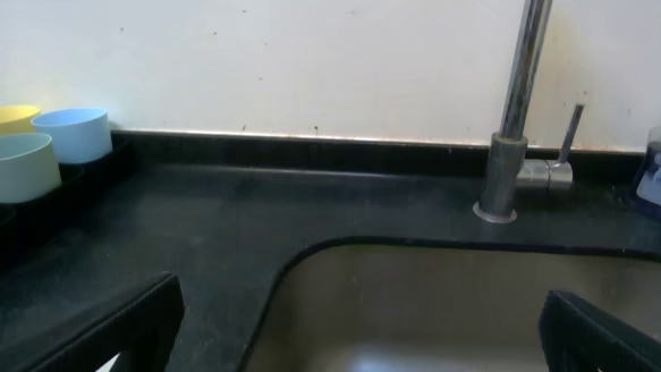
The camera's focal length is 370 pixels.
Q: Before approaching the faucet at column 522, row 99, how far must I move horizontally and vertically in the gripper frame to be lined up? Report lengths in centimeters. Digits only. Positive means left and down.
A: (-15.6, 3.6)
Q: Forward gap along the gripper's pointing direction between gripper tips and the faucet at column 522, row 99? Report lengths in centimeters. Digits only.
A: 29.6
